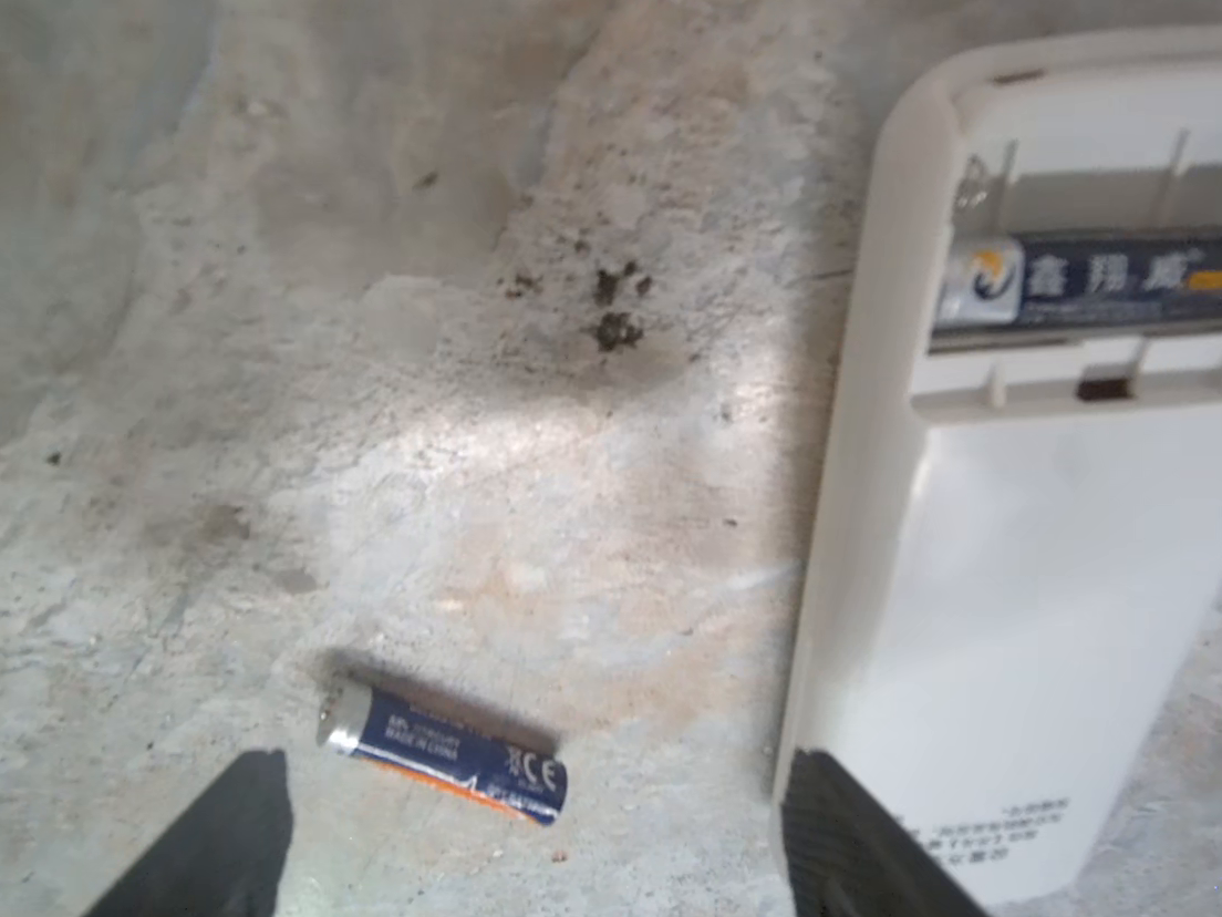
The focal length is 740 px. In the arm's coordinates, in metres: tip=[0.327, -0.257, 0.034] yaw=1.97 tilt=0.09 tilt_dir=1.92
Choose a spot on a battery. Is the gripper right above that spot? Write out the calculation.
Battery: at (374, 727)
Going straight down, the gripper lands at: (520, 630)
Error right in the picture ≈ -0.023 m
Error up in the picture ≈ -0.010 m
Picture right, in the arm's axes = (cos(yaw), sin(yaw)) = (cos(1.97), sin(1.97)) = (-0.389, 0.921)
Picture up, in the arm's axes = (-sin(yaw), cos(yaw)) = (-0.921, -0.389)
Move = error right × picture right + error up × picture up = -0.023 × (-0.389, 0.921) + (-0.010) × (-0.921, -0.389) = (0.018, -0.017) m
New position = tip + move = (0.327, -0.257) + (0.018, -0.017) = (0.345, -0.274) m
Length of the move = √(0.018² + (-0.017)²) = 0.025 m
Lined up (within 0.02 m)? 0.025 ≥ 0.02, so no
